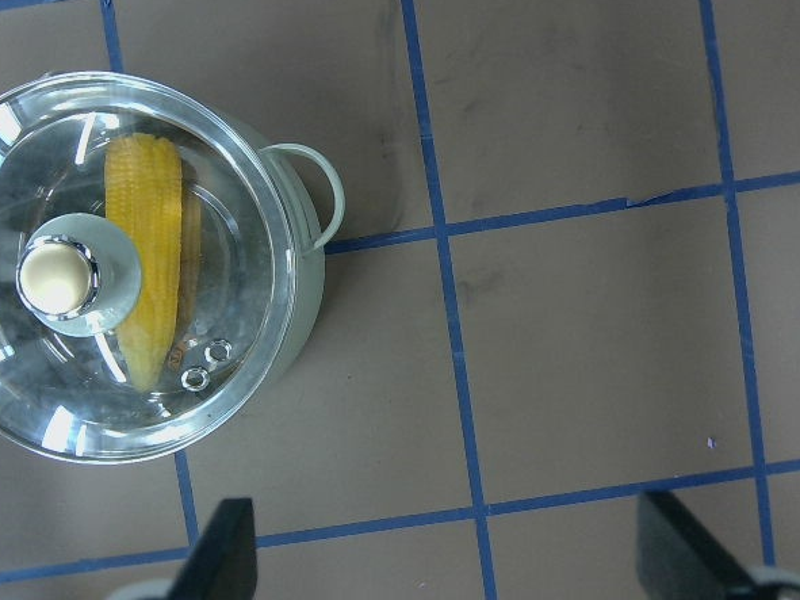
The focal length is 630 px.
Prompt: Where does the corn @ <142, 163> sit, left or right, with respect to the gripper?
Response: left

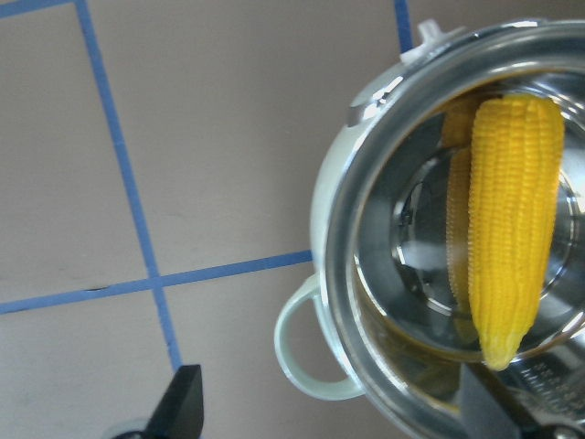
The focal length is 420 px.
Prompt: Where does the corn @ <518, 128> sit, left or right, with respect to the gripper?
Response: right

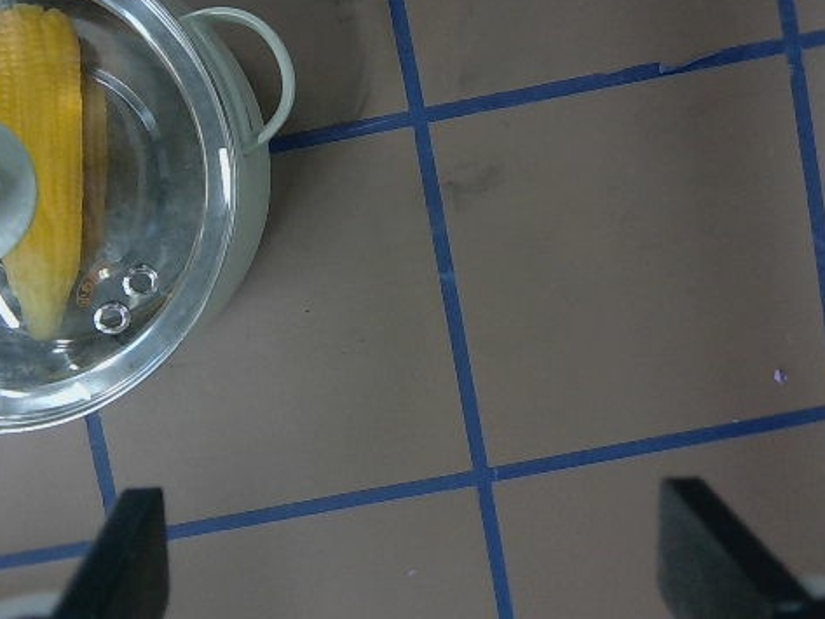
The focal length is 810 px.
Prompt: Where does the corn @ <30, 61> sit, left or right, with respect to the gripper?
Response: left

